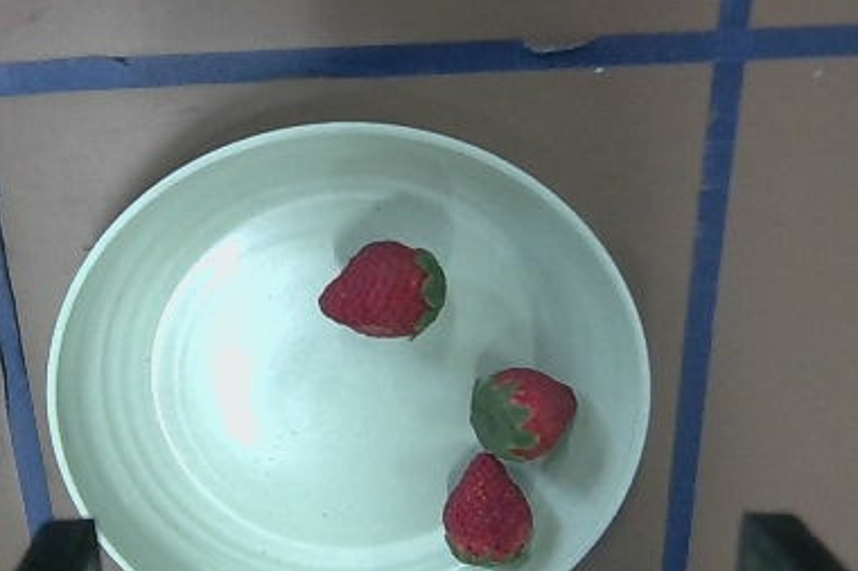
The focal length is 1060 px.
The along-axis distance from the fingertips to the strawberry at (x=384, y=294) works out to 15.9 cm.
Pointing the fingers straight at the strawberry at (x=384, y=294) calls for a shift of 0.2 cm left and 0.2 cm up.
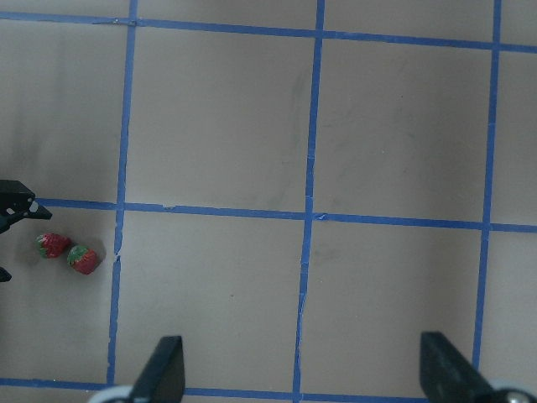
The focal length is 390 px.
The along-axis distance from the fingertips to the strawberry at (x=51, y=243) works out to 31.5 cm.
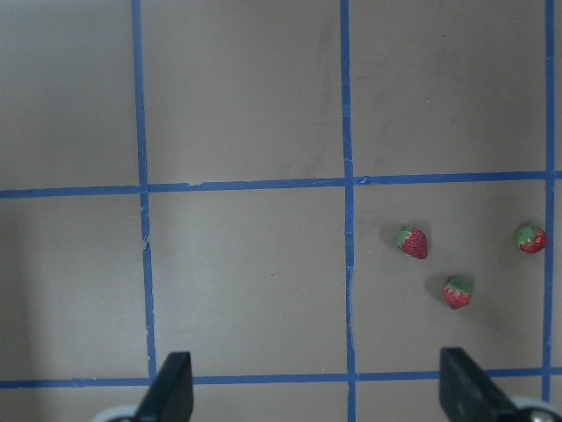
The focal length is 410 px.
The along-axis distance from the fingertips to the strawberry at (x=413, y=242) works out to 29.9 cm.
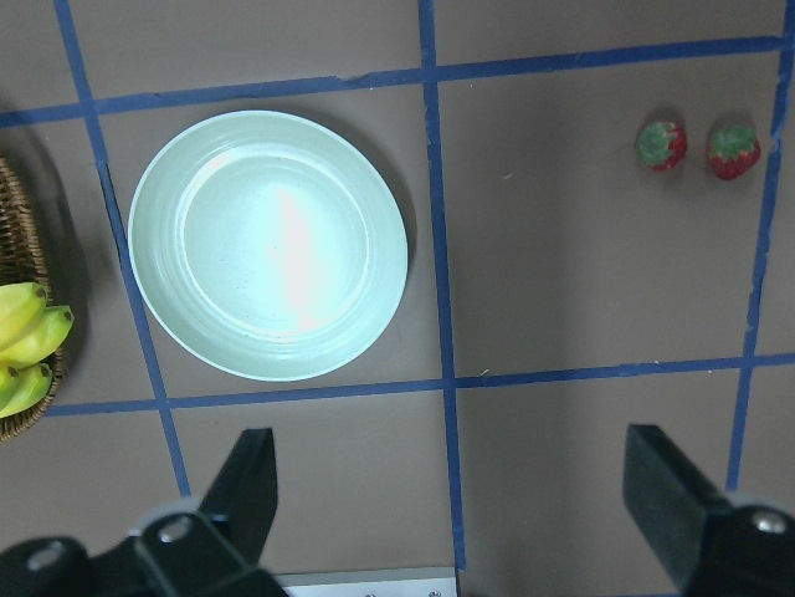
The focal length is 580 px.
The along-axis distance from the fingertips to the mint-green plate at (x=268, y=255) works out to 27.7 cm.
